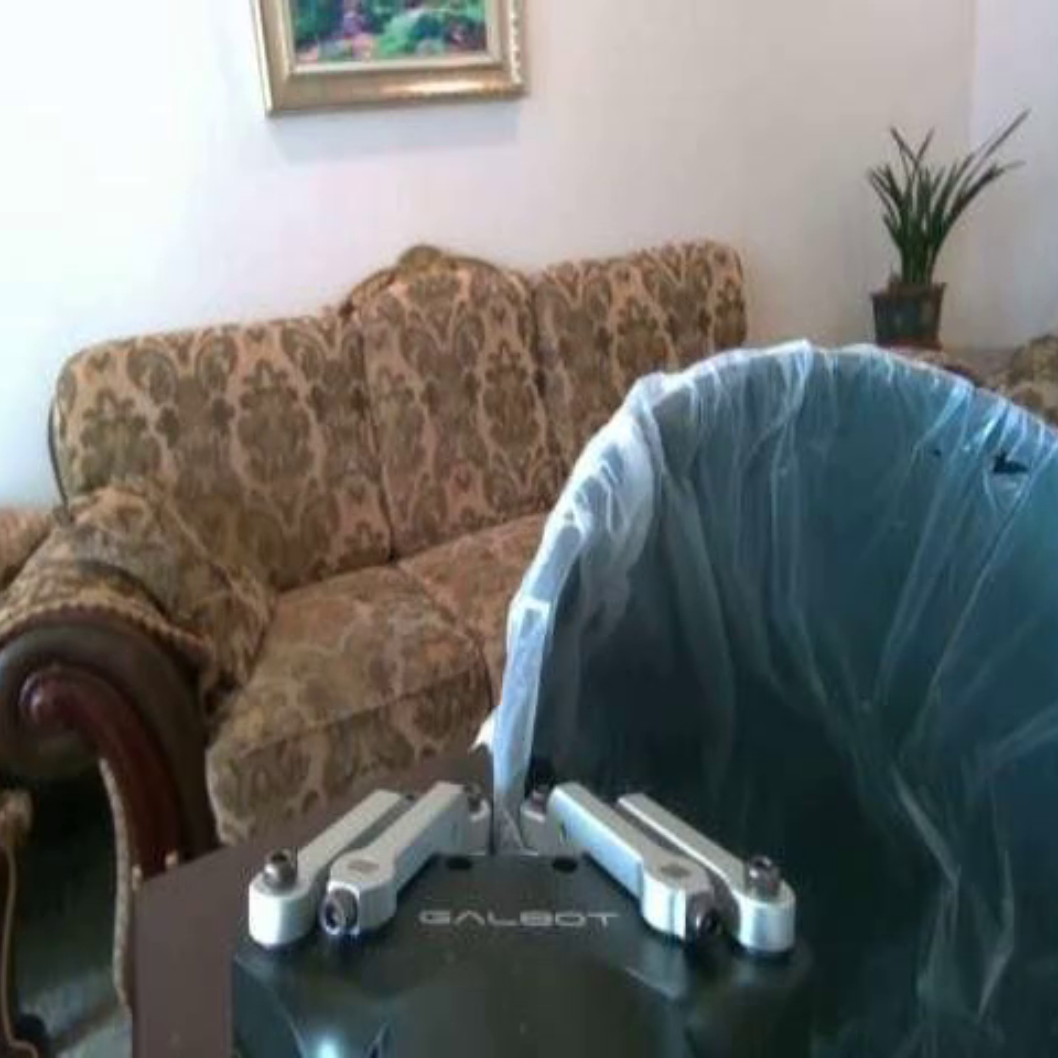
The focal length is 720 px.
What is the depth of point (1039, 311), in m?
2.97
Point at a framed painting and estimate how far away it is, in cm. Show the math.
Location: (333, 54)
Edges: (260, 57), (520, 47)
Size in the image = √((520 - 260)² + (57 - 47)²) = 260 px
True size ≈ 81.0 cm
Distance = focal length × true size / size in the image = 720 × 81.0 / 260 = 224.3 cm
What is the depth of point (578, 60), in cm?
237.2
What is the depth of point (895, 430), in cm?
26.0
